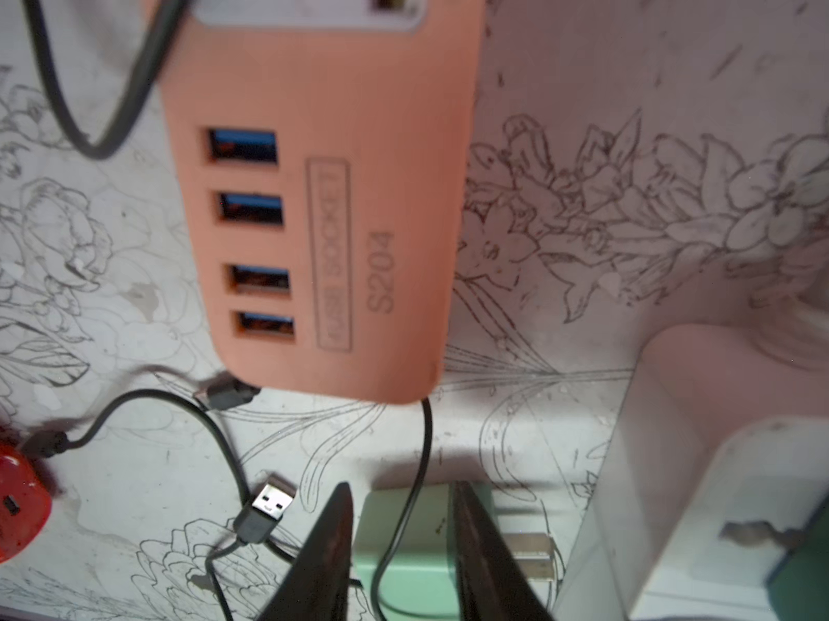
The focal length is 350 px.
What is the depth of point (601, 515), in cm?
10.9
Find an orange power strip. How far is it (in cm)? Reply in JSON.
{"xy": [319, 123], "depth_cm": 5.4}
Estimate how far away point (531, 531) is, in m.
0.129
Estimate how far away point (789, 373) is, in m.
0.071
